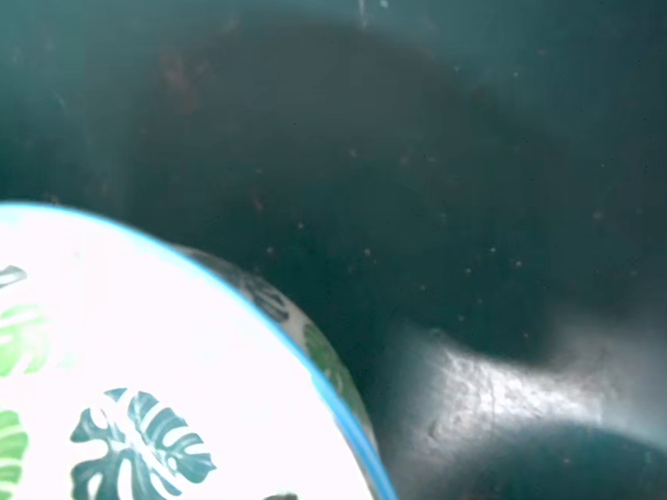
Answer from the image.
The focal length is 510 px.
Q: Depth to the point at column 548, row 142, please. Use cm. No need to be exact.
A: 11 cm
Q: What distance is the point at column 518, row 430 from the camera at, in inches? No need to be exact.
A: 5 in
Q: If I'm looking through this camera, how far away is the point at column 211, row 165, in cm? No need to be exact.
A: 13 cm
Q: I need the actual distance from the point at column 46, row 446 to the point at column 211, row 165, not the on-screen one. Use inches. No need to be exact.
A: 3 in
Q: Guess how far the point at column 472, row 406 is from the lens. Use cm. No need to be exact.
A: 13 cm
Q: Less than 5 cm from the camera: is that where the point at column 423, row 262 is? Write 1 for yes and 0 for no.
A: 0
